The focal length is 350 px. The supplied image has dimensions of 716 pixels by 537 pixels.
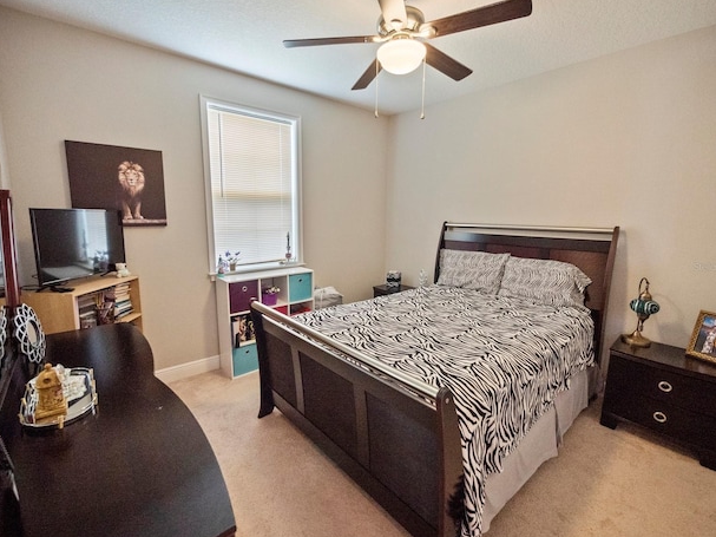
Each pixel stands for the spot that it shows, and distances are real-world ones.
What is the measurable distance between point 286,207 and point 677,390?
3.41 m

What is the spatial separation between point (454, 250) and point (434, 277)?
394mm

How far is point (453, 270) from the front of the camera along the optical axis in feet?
11.1

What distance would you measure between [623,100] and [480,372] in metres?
2.45

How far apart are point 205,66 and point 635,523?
409 cm

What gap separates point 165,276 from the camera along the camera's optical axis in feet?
9.49

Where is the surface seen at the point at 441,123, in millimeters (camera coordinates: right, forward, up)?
(906, 3722, 1566)

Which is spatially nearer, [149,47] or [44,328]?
[44,328]

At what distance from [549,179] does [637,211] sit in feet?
2.32

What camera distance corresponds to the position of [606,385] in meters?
2.38

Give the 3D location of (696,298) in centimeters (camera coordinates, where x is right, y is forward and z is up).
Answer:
(233, 236, -20)

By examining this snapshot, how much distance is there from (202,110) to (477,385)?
2941mm

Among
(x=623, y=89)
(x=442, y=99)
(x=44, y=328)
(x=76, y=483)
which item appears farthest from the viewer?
(x=442, y=99)

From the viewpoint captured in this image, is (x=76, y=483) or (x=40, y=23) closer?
(x=76, y=483)

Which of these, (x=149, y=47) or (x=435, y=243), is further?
(x=435, y=243)

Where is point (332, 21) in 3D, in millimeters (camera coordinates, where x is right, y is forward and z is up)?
(-164, 2197, 1568)

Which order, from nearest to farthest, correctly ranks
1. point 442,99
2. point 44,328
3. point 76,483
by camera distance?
point 76,483
point 44,328
point 442,99

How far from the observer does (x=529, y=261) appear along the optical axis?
2947 millimetres

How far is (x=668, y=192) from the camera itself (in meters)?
2.43

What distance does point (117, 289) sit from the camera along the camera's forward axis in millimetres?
2503

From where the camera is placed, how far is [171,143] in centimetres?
282

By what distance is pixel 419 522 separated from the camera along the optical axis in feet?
4.73

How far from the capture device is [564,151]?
291 centimetres
